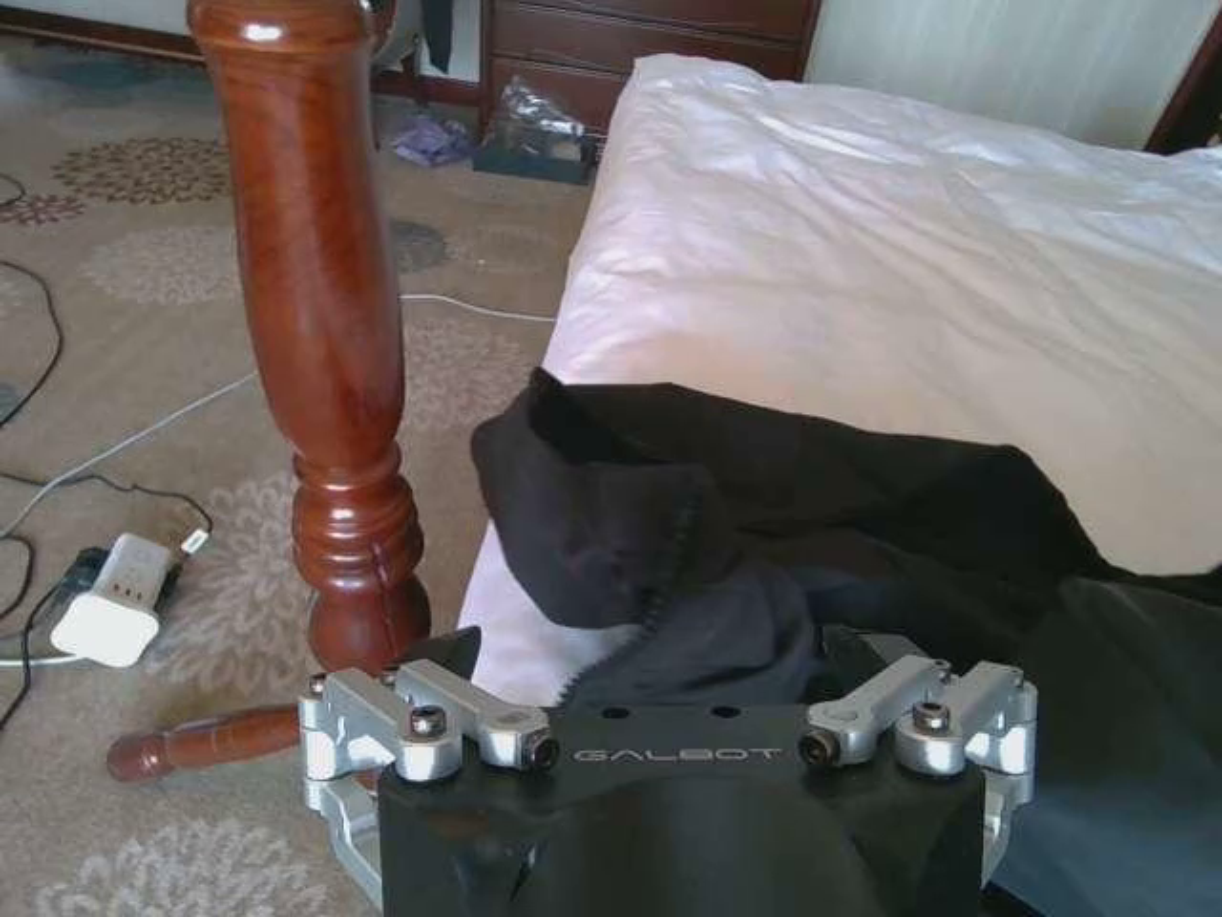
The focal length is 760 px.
Input: How long is the white power adapter located at [113, 597], as best you can tell?
[A] 9.1 centimetres [B] 18.3 centimetres
Output: B
Input: For a two-finger grasp, how wide is the white power adapter located at [113, 597]?
[A] 4.8 centimetres [B] 9.9 centimetres
Output: B
Input: The white power adapter located at [113, 597] — depth?
[A] 198.2 centimetres [B] 95.9 centimetres
Output: B
